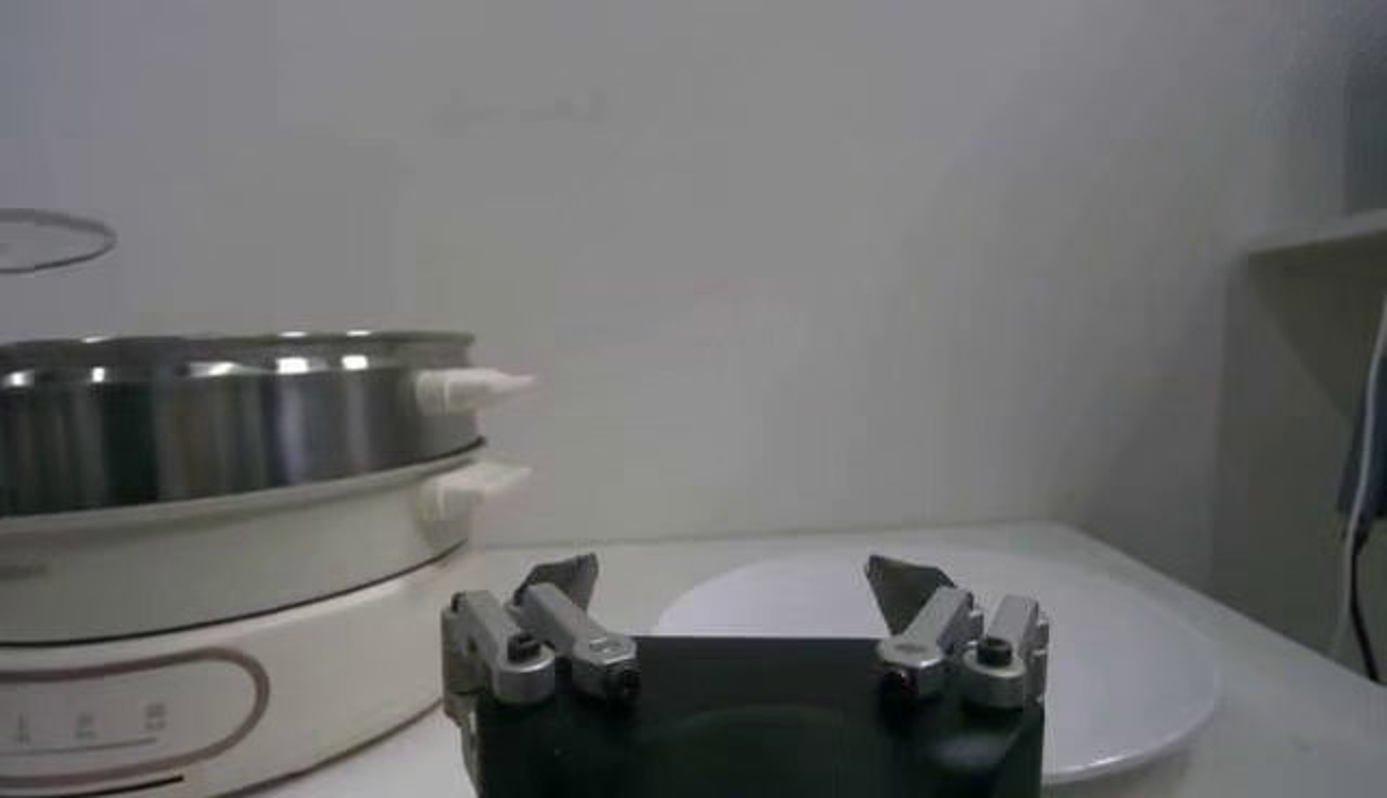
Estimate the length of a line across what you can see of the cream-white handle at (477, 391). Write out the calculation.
Actual span ≈ 6.4 cm
Opposite edges: (417, 391), (521, 391)
Span in the image = 521 − 417 = 104 px
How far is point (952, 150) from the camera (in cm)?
74.5
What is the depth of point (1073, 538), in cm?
70.8
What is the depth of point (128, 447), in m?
0.31
